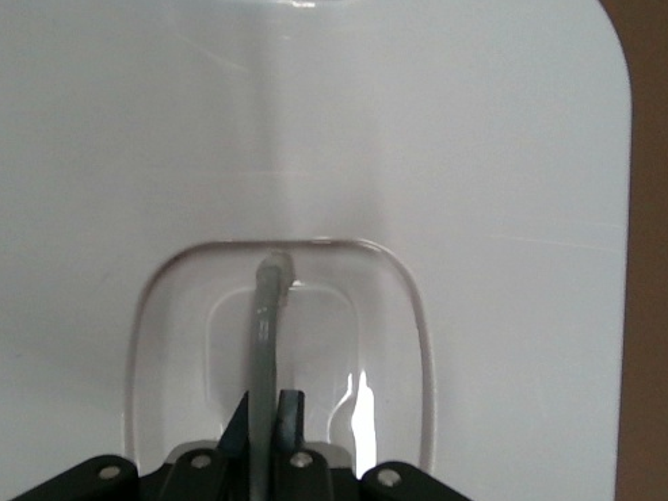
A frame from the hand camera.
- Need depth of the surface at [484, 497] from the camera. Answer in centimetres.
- About 20.4 cm.
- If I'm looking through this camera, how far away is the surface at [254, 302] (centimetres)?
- Close to 18.9 cm.
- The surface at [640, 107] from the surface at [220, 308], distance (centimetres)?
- 29.4 cm or so.
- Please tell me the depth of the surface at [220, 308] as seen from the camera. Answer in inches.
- I'd estimate 7.5 in.
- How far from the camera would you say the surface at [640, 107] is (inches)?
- The camera is 13.2 in from the surface at [640, 107].
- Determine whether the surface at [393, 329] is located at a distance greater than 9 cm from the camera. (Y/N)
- Y
